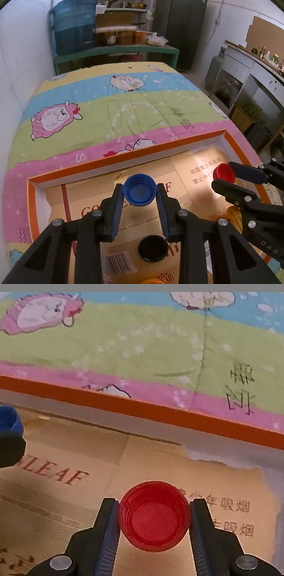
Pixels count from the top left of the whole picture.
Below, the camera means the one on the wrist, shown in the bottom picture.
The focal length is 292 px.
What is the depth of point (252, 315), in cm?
30.7
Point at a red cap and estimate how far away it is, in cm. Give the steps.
Pixel: (153, 521)
Opposite edges: (154, 480), (154, 552)
Span in the image = 552 − 480 = 72 px
Physical span ≈ 2.9 cm
Depth = focal length × physical span ÷ span in the image = 292 × 2.9 ÷ 72 = 11.8 cm
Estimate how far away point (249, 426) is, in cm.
16.2
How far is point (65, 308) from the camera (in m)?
0.317
